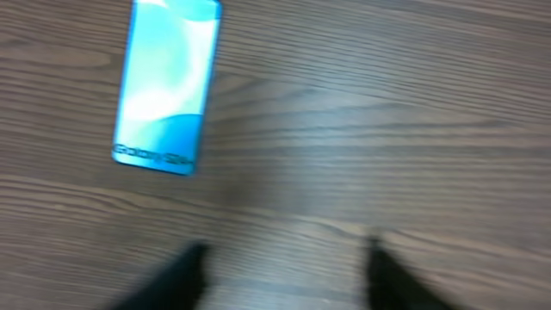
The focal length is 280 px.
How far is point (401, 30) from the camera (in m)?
0.25
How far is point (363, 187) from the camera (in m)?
0.27
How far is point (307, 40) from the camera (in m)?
0.25
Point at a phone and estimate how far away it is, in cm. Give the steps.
Pixel: (175, 25)
Edge pixels: (122, 76), (207, 88)
Size in the image = √((207 − 122)² + (88 − 76)²) = 86 px
Actual size ≈ 7.9 cm
Depth = focal length × actual size / size in the image = 280 × 7.9 / 86 = 25.7 cm
